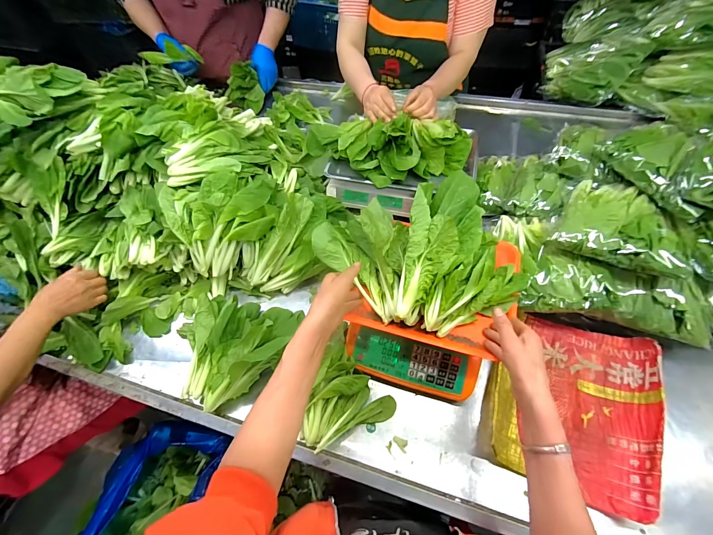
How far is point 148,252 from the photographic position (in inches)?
26.38

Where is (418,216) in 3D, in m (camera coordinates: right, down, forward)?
(0.098, -0.081, 0.512)

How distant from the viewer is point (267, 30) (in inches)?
42.31

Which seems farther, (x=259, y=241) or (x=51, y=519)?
(x=51, y=519)

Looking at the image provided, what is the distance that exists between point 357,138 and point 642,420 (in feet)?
2.38

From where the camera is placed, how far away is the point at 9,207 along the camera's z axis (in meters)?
0.74

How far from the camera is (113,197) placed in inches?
28.43

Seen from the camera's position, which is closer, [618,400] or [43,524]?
[618,400]

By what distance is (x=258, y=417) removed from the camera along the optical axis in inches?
14.61

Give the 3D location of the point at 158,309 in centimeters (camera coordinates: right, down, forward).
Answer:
(-42.4, 8.9, 69.1)

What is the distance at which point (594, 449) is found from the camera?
1.667 ft

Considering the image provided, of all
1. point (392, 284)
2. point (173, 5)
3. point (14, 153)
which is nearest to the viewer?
point (392, 284)

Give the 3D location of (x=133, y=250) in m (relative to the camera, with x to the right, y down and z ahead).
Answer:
(-0.461, -0.035, 0.665)

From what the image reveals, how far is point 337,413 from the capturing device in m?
0.56

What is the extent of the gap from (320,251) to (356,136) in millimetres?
321

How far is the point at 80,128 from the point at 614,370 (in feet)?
3.87

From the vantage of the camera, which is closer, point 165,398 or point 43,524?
point 165,398

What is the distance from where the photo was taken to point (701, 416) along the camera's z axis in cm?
52.7

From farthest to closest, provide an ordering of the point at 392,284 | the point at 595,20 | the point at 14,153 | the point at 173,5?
1. the point at 595,20
2. the point at 173,5
3. the point at 14,153
4. the point at 392,284

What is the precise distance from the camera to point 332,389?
546 millimetres

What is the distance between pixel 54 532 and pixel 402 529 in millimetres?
1534

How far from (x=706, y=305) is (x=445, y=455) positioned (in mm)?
495

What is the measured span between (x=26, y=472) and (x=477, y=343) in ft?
3.01
